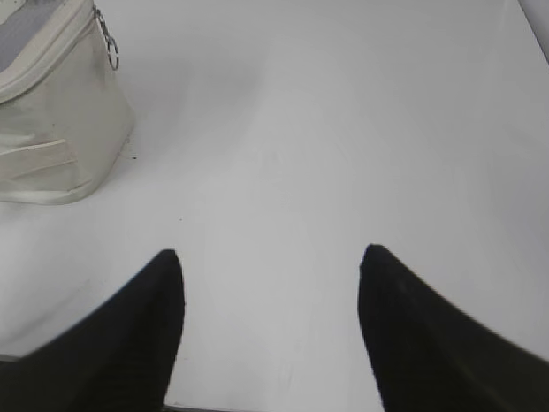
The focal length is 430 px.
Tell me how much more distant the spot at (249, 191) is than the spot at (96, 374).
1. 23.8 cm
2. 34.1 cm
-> 2
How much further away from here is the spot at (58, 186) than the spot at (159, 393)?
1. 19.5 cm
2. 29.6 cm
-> 2
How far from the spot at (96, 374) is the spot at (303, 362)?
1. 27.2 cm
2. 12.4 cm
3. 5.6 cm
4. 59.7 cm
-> 1
